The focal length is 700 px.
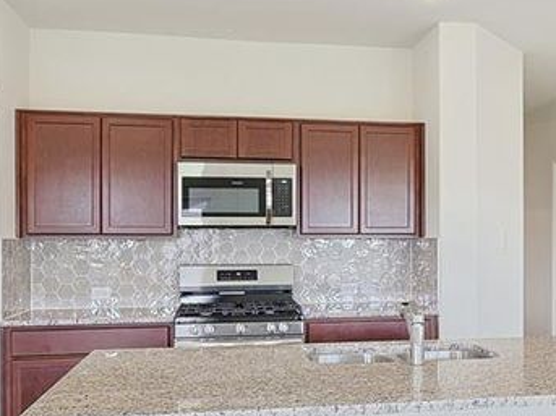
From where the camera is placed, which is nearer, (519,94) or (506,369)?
(506,369)

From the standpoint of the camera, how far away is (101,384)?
2.19 m

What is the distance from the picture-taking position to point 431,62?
441 centimetres

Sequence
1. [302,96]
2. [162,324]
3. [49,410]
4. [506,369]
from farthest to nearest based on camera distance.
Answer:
[302,96], [162,324], [506,369], [49,410]

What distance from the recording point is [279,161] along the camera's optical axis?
447 centimetres

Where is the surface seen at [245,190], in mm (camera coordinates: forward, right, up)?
(4414, -183, 105)

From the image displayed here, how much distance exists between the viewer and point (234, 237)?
4732 millimetres

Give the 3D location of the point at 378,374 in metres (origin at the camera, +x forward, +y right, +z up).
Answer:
(2.24, 0.34, -0.55)

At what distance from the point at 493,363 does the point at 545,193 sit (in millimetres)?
4735

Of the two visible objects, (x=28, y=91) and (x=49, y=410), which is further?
(x=28, y=91)

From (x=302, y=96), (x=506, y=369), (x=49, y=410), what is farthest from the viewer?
(x=302, y=96)

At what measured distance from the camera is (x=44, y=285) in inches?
181

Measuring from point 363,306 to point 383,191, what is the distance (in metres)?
0.77

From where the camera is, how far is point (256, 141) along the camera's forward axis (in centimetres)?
447

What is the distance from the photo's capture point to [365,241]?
15.8ft

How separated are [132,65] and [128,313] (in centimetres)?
164

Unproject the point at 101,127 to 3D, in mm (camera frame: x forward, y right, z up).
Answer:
(4401, -1045, 482)

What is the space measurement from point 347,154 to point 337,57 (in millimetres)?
796

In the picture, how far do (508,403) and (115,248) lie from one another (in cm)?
324

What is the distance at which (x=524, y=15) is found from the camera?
13.3ft

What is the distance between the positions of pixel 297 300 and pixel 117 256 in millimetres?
1205

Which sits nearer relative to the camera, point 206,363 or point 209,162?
point 206,363

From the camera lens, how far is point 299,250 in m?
4.76
